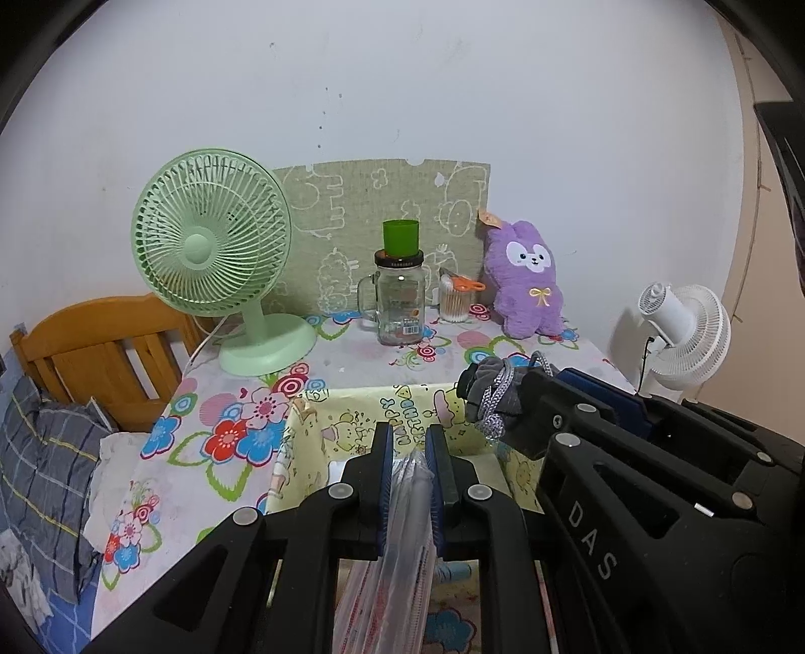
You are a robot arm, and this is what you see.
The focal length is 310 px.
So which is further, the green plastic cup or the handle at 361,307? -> The handle
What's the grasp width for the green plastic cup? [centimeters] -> 4.8 centimetres
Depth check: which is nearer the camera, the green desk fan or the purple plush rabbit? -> The green desk fan
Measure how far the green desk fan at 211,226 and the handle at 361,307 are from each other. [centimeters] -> 34.1 centimetres
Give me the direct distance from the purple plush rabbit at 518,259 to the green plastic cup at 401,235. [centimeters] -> 21.2 centimetres
